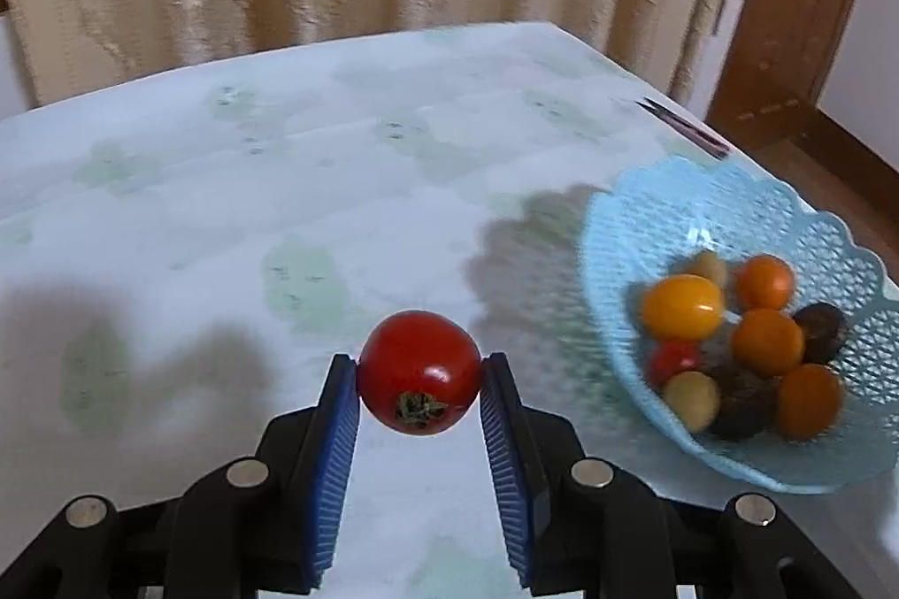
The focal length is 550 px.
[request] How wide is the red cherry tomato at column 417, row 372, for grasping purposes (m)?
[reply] About 0.027 m.
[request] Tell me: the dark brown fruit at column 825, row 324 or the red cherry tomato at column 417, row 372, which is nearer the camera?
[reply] Looks like the red cherry tomato.
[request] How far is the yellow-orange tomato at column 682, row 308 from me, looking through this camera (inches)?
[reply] The depth is 9.8 in.
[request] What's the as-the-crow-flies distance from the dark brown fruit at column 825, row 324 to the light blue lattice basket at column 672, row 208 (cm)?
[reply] approx 11.9 cm
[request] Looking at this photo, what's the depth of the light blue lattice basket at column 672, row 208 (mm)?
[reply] It's roughly 306 mm from the lens.
